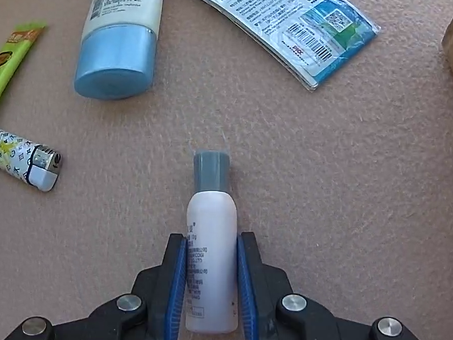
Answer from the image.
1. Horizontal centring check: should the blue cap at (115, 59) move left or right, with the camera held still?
right
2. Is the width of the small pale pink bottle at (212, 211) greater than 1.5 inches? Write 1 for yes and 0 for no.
0
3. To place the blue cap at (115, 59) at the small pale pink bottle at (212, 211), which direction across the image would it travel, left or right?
right
